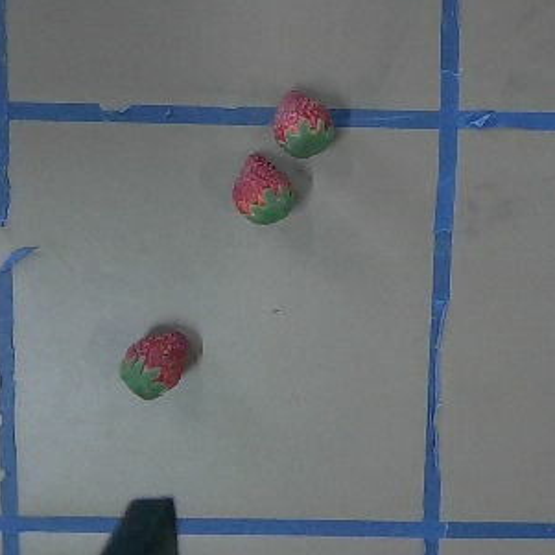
object width the strawberry at pixel (x=301, y=117): 3 centimetres
